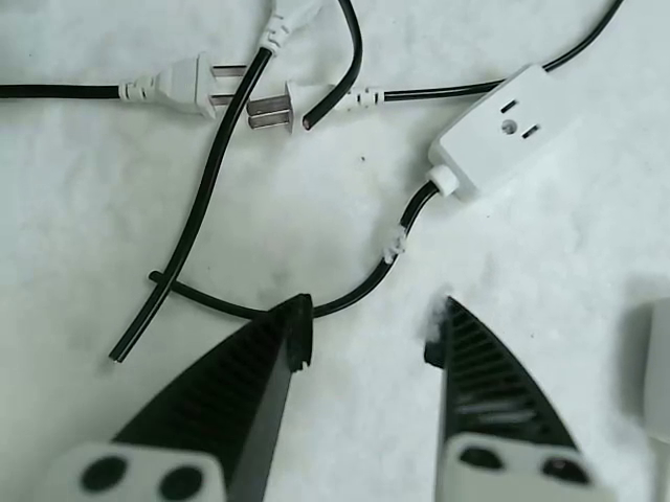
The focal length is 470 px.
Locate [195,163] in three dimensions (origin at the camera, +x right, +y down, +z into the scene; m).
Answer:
(-0.060, -0.035, 0.189)

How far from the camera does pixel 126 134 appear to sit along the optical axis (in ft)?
0.63

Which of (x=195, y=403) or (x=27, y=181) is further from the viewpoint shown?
(x=27, y=181)

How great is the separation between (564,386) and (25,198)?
218mm

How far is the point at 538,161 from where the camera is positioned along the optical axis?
0.19 metres

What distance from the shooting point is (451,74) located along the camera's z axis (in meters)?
0.20

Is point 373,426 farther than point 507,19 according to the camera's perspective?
No

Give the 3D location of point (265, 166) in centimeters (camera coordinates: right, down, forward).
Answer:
(-3.2, -3.4, 18.9)

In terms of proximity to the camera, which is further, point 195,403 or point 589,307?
point 589,307

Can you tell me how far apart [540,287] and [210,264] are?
0.12m

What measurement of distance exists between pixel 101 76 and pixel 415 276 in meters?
0.15

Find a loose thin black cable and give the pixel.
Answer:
(193, 227)

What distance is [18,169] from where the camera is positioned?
190mm

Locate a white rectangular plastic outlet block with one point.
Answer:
(501, 132)

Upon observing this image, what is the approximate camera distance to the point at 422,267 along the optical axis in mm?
181

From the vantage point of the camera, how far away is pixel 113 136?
0.632ft

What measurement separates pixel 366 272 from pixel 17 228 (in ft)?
0.45

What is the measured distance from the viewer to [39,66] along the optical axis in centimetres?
20.0

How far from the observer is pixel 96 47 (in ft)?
0.66
